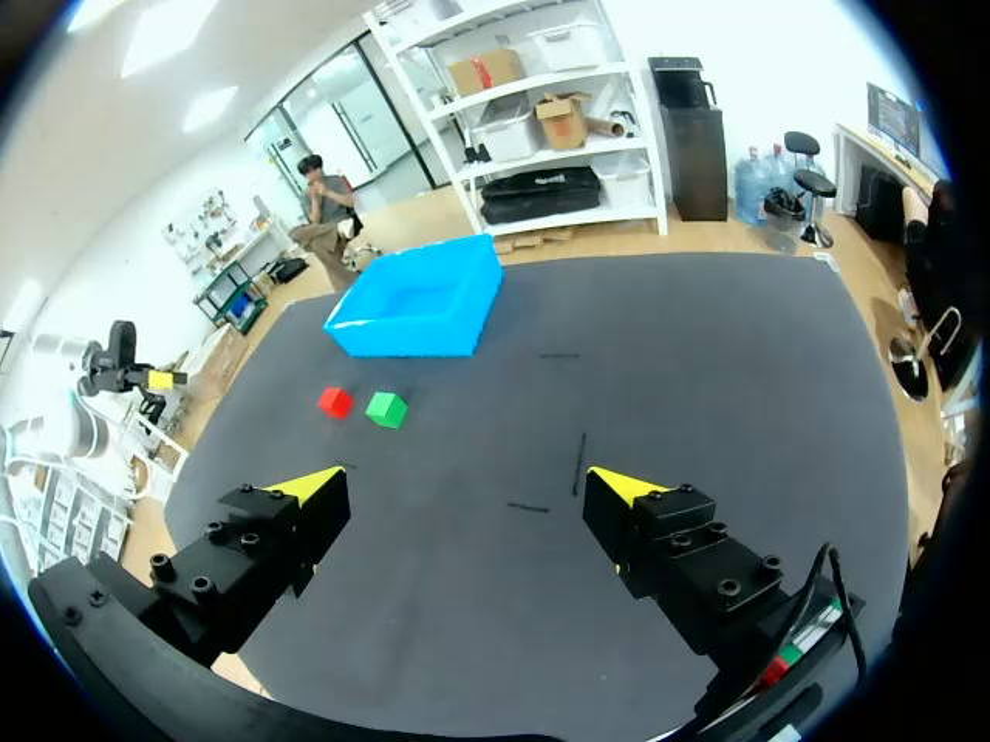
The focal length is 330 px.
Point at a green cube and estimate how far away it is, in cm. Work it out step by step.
Location: (387, 408)
Opposite edges: (371, 401), (405, 418)
Size in the image = sqrt((405 - 371)^2 + (418 - 401)^2) = 38 px
Real size: about 4.3 cm
Depth = focal length * real size / size in the image = 330 * 4.3 / 38 = 37.3 cm
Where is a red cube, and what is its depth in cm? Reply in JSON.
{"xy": [334, 401], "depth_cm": 39.7}
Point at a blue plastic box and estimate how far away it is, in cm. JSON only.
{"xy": [421, 302], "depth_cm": 51.4}
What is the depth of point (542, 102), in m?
1.19
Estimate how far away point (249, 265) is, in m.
3.76
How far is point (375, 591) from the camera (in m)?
0.24
